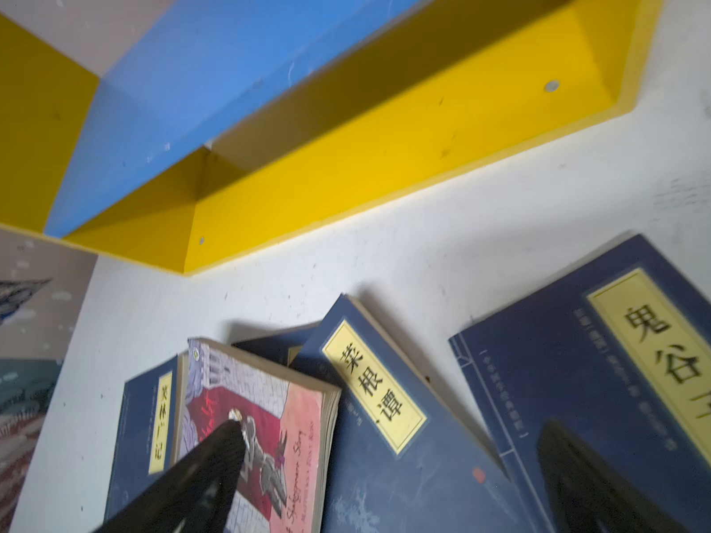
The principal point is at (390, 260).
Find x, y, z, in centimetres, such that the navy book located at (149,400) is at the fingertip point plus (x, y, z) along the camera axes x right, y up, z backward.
(-28.3, -10.2, -25.6)
